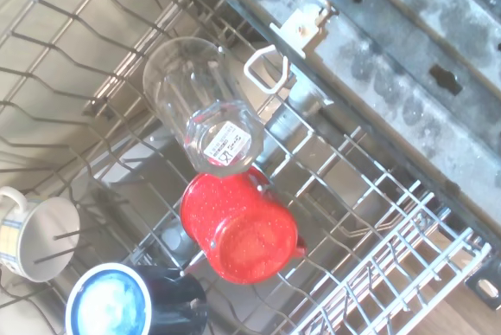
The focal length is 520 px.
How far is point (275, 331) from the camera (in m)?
0.518
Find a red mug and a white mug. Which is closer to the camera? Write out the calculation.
Red mug: at (241, 237), depth: about 42.2 cm
White mug: at (33, 232), depth: about 48.1 cm
Depths: 42.2 < 48.1
Closer: red mug
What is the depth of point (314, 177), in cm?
50.8
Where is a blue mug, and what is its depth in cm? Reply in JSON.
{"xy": [137, 320], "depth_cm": 41.9}
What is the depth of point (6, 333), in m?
0.560
